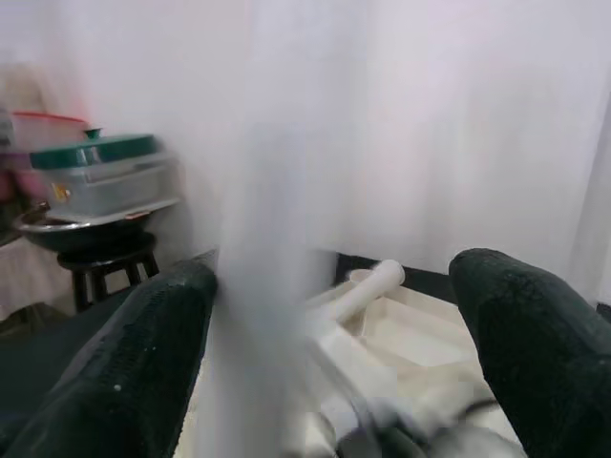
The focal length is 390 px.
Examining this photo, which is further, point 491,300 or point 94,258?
point 94,258

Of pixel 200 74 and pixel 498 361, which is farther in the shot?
pixel 200 74

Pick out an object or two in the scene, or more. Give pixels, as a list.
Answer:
- blurred leg (278, 287)

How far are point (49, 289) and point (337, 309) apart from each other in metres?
0.785

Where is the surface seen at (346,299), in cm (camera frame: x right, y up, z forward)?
(5.6, -10.6, 58.9)

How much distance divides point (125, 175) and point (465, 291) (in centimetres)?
102.4

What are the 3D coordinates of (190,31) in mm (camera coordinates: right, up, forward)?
(-253, 421, 821)

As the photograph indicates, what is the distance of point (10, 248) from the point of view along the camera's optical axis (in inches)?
36.66

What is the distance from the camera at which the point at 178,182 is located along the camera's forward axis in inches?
39.51

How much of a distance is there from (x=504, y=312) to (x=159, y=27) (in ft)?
3.246

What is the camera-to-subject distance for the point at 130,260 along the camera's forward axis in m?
0.963

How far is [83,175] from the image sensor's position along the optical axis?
2.943 ft

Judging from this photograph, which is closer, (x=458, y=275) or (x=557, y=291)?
(x=557, y=291)

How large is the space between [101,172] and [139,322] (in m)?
0.989

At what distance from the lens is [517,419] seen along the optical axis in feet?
0.237

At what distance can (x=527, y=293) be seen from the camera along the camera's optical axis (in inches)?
2.85

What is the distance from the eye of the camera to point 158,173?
1026mm

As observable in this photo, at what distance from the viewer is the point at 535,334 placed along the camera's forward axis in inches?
2.68
